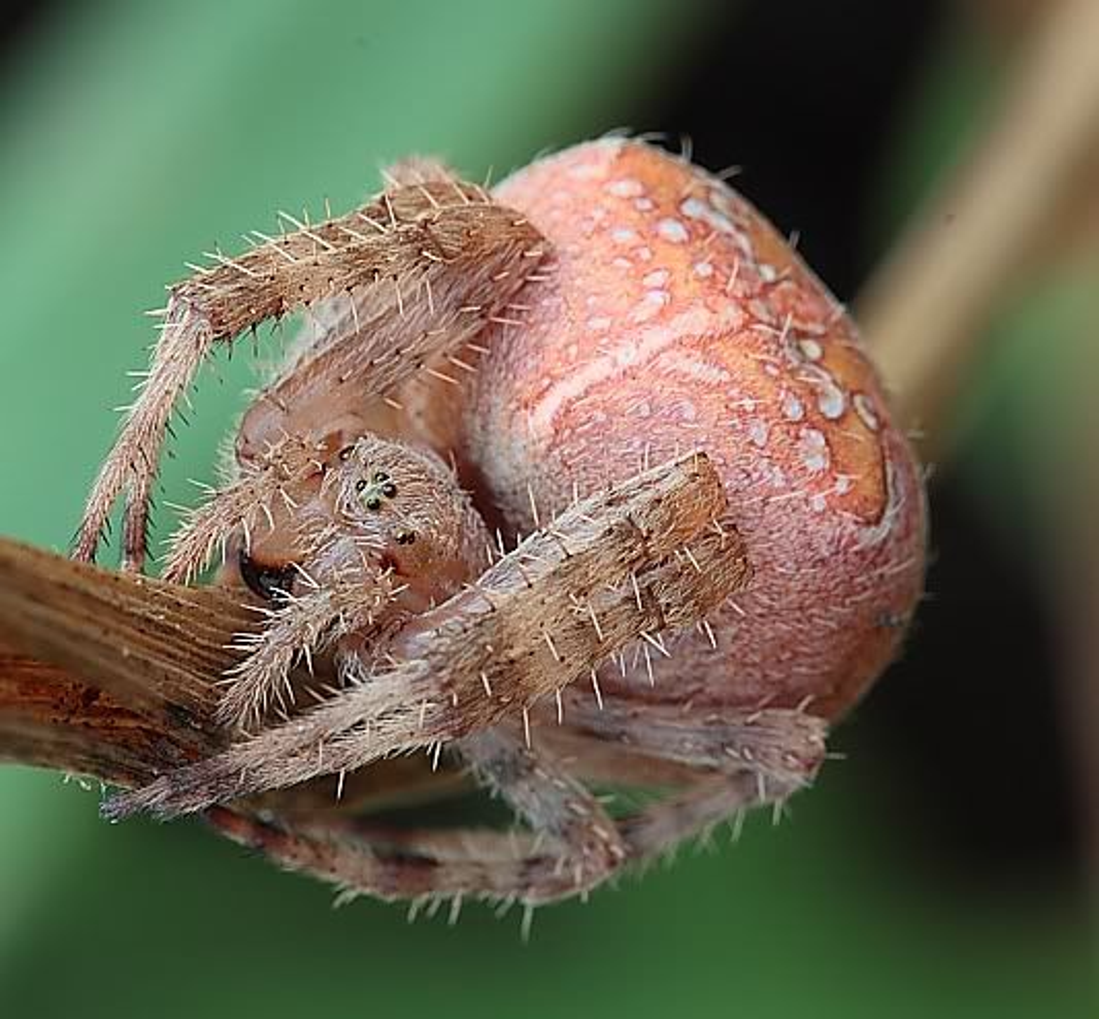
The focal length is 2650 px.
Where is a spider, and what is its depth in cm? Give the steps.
Position in the image: (533, 516)
Opposite edges: (106, 807), (867, 362)
Size in the image = √((867 − 106)² + (807 − 362)²) = 882 px
Actual size ≈ 1.5 cm
Depth = focal length × actual size ÷ size in the image = 2650 × 1.5 ÷ 882 = 4.5 cm
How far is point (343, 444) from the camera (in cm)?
4.5
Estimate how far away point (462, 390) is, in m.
0.047
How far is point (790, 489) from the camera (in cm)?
4.5
